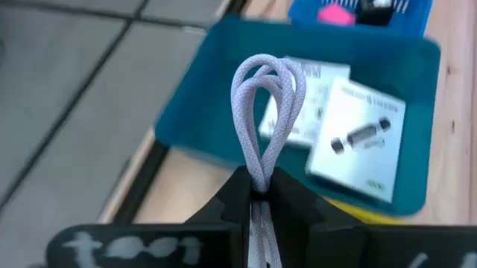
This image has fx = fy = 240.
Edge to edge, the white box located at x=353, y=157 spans 8.3 centimeters.
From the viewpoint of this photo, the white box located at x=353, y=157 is 23.9 centimeters away.
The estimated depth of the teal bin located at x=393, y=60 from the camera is 27.5 centimeters.
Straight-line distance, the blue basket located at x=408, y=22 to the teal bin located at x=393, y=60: 7.5 centimeters.
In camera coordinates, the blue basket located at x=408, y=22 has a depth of 30.3 centimeters.
